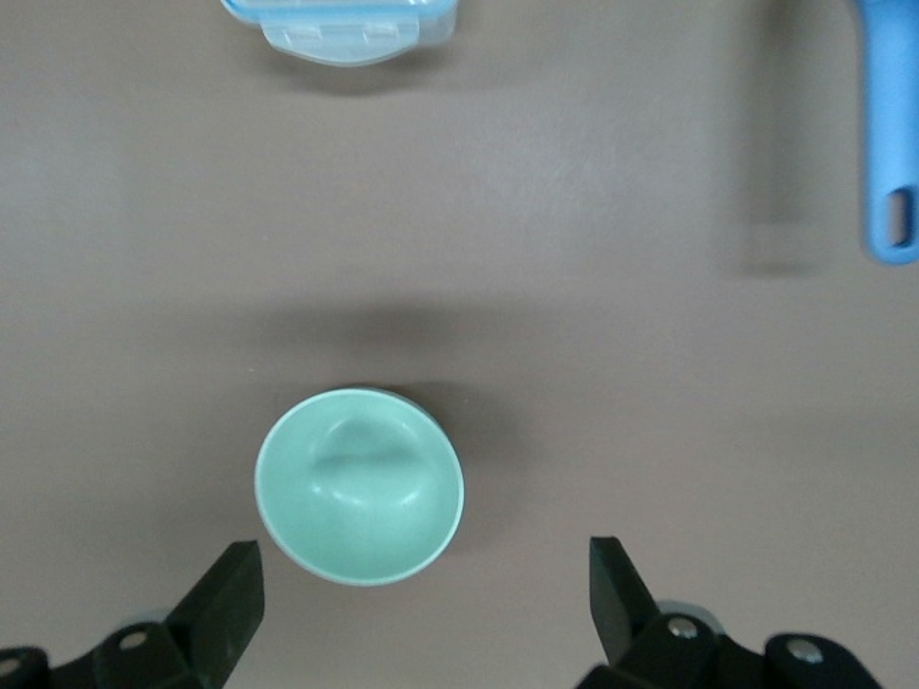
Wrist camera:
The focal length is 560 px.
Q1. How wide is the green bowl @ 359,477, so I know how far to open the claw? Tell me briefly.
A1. 0.136 m

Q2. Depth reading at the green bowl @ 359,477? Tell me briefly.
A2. 0.395 m.

